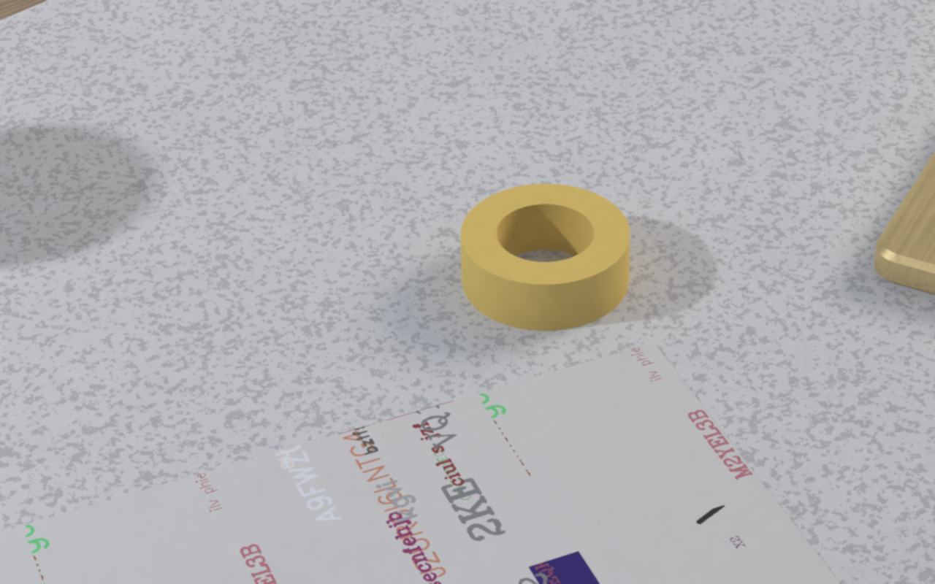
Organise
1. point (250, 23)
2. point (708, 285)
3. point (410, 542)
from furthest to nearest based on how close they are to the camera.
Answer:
point (250, 23) → point (708, 285) → point (410, 542)

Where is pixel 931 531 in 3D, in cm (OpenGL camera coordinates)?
(13.4, -6.9, -65.3)

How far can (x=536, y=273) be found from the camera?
72.3 cm

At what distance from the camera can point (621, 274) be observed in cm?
73.4

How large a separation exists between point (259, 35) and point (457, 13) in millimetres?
78

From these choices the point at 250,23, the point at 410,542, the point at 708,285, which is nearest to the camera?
the point at 410,542

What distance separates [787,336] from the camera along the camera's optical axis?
2.377 ft

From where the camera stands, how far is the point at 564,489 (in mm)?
670

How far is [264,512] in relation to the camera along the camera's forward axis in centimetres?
66.6

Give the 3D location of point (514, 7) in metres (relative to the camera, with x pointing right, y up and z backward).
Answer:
(0.019, 0.112, -0.890)

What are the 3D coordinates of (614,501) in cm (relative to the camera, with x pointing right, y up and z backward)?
(4.3, -6.2, -66.6)

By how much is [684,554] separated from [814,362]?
9.7 cm

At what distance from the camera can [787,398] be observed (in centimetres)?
70.1

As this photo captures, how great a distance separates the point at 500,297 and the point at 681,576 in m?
0.127

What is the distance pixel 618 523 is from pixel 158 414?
14.9 cm

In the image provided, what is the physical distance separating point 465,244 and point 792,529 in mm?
151

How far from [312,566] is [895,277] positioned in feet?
0.732

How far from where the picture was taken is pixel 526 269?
2.377 feet

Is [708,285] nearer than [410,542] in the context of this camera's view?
No

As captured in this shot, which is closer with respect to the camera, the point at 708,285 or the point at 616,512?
the point at 616,512

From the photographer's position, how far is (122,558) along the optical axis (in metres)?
0.652

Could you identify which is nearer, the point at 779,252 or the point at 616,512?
the point at 616,512

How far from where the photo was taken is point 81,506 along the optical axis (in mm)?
670
